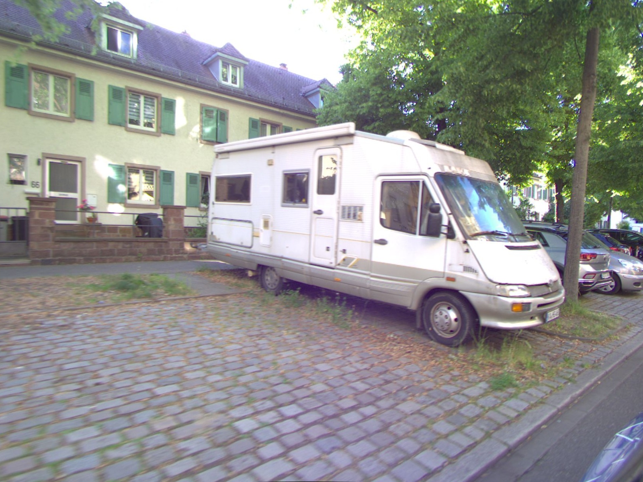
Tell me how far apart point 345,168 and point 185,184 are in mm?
11732

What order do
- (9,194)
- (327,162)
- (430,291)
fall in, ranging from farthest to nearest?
1. (9,194)
2. (327,162)
3. (430,291)

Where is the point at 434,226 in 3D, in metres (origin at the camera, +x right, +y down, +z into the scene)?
(1.35, -0.16, 4.80)

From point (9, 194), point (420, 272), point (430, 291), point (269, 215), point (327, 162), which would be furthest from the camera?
point (9, 194)

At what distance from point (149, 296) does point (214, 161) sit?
136 inches

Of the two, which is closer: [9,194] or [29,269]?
[29,269]

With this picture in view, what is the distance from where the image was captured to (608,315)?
271 inches

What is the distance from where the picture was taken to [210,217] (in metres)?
8.99

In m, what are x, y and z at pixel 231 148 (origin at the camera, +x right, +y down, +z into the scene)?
(-1.84, -1.83, 8.08)

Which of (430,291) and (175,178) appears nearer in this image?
(430,291)

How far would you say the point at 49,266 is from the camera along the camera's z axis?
30.1 ft

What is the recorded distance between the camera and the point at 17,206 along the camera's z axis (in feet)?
40.7

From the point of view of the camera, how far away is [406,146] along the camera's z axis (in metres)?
5.34

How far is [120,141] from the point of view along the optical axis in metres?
14.4

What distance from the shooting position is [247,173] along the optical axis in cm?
781

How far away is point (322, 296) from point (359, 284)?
1909 millimetres

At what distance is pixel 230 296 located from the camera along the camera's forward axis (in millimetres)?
7129

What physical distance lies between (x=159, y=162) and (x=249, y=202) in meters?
9.24

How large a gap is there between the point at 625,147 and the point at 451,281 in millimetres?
17309

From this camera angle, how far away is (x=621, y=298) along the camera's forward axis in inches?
364

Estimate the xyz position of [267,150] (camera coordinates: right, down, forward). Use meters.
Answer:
(-1.02, -1.64, 7.43)

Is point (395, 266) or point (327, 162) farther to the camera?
point (327, 162)

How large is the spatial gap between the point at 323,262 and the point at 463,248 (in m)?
2.27
